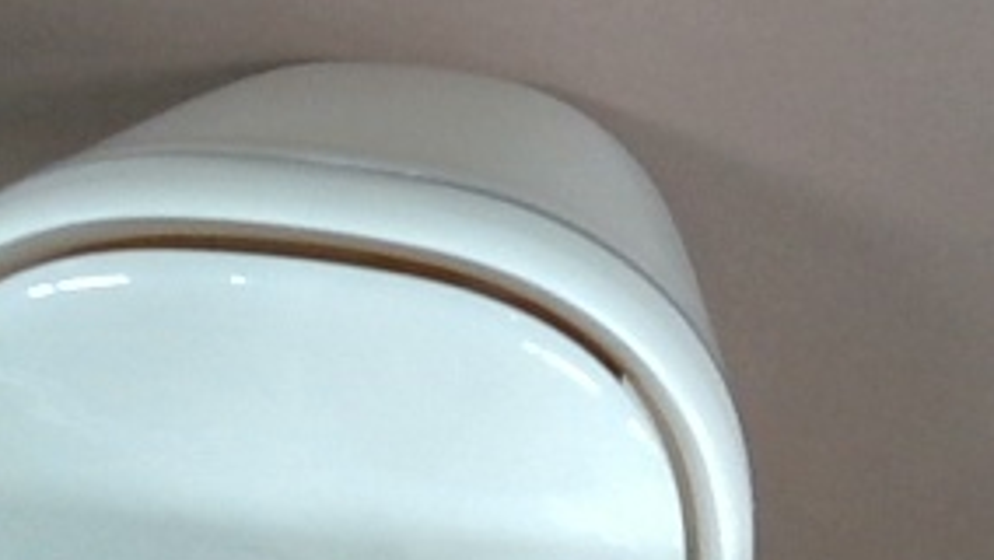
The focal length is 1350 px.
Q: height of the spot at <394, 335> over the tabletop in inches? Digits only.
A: 5.3
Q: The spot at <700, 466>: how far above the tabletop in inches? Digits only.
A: 5.2
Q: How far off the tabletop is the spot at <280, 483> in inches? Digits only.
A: 5.3
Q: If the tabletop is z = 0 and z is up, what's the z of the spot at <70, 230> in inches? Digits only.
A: 5.2
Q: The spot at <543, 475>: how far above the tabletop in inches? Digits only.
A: 5.3
